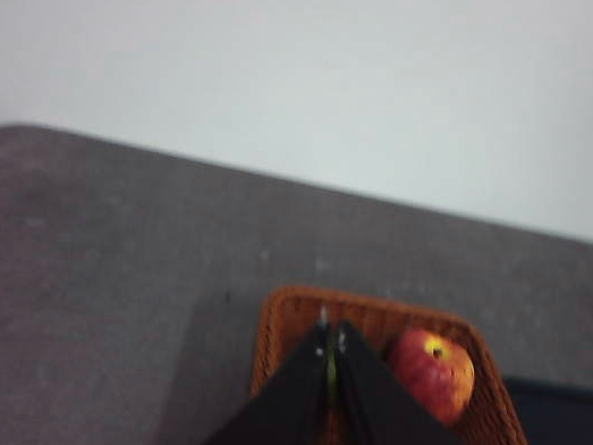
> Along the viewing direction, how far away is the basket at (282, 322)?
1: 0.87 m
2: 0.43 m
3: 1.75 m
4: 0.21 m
2: 0.43 m
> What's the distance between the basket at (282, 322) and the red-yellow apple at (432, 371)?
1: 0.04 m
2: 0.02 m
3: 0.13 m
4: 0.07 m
3: 0.13 m
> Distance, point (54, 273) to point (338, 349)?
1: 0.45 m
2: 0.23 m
1: 0.45 m
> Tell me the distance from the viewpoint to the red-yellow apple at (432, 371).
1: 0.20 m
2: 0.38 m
2: 0.38 m
